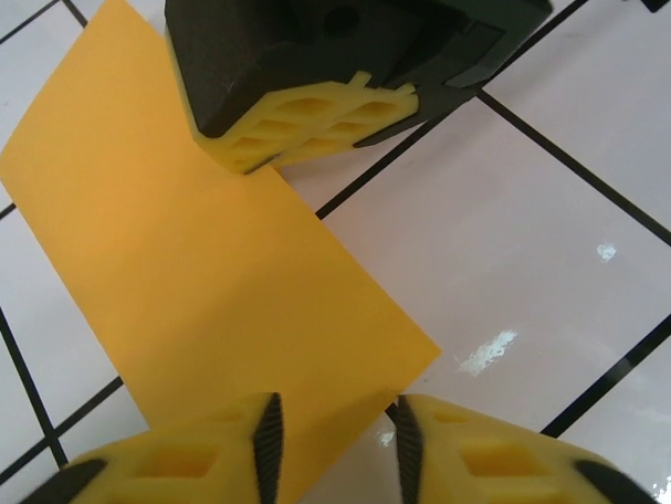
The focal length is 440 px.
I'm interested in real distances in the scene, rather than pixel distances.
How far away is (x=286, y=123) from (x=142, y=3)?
0.574 ft

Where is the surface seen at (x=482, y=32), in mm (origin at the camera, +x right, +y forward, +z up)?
(25, 74, 37)

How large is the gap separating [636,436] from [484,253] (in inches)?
2.58

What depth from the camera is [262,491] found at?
75mm

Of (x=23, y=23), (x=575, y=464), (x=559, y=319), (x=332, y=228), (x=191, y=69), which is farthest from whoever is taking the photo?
(x=23, y=23)

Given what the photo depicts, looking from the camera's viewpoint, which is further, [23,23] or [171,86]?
[23,23]

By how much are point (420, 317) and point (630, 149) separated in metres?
0.091

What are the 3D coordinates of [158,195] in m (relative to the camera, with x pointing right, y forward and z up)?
(-0.066, 0.162, 0.021)

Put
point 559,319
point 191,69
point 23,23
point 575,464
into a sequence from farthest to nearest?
point 23,23, point 559,319, point 191,69, point 575,464

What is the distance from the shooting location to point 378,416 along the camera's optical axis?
0.436 feet

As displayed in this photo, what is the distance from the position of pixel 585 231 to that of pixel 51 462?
0.645ft

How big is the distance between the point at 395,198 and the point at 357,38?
0.293ft

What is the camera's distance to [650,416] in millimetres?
121

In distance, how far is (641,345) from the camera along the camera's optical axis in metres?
0.127

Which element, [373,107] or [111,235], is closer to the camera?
[373,107]

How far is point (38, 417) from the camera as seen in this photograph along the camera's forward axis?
15.6 cm

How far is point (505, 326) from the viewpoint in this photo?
0.446 feet

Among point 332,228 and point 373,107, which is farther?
point 332,228

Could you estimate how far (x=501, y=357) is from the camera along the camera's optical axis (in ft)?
0.438

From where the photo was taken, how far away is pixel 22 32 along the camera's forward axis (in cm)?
22.9

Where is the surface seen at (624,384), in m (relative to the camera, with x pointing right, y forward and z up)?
(0.083, 0.125, -0.038)

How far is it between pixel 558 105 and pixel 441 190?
5.3 cm

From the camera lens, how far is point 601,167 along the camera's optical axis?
147 mm
